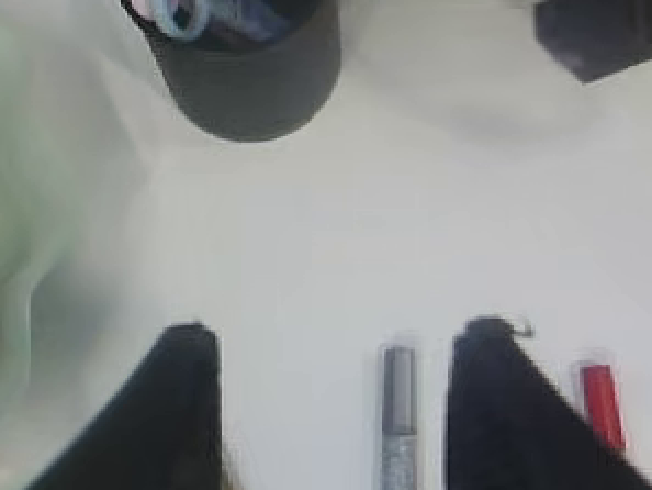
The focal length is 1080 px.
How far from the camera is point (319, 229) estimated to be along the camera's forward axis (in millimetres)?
468

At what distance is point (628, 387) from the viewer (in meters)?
0.45

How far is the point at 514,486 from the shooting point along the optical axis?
3.53 inches

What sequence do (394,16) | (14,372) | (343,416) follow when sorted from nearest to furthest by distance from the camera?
(14,372) → (343,416) → (394,16)

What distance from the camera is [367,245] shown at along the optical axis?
0.47m

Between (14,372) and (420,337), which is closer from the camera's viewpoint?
(14,372)

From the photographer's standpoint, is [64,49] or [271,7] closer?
[271,7]

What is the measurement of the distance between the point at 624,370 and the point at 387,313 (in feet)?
0.32

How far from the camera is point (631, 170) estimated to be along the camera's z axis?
0.47 m

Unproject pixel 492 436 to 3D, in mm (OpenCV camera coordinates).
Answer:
(14, 16, 97)

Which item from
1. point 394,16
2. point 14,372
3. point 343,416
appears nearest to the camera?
point 14,372

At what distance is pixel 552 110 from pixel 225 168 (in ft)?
0.48

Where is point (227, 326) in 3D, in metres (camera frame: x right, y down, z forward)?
(-0.041, 0.034, 0.460)

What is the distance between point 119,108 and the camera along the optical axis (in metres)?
0.49

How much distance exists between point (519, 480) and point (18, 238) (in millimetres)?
395

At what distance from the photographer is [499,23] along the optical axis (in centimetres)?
48.9

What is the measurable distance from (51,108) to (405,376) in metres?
0.20

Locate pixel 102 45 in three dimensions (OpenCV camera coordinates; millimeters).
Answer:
(-104, -93, 495)

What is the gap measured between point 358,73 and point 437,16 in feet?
0.15

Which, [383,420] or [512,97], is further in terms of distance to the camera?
[512,97]

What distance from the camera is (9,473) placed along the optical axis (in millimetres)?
449

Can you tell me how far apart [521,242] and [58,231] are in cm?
19.2

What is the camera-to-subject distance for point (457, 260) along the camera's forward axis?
18.20 inches
